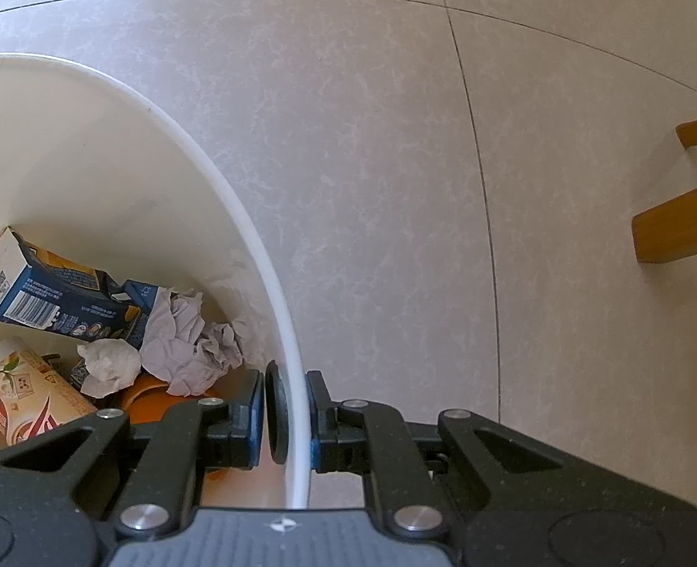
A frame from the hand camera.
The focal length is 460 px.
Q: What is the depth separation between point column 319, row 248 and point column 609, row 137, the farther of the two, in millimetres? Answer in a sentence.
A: That's about 87 millimetres.
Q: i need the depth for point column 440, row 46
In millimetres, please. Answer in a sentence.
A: It's about 450 millimetres away.
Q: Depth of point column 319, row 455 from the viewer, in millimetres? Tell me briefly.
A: Close to 90 millimetres.
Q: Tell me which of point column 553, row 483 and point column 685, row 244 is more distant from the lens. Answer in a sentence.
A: Point column 685, row 244 is further.
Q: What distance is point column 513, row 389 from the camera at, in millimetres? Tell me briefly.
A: Depth: 412 millimetres.
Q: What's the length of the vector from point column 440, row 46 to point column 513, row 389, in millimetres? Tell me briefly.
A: Roughly 364 millimetres.
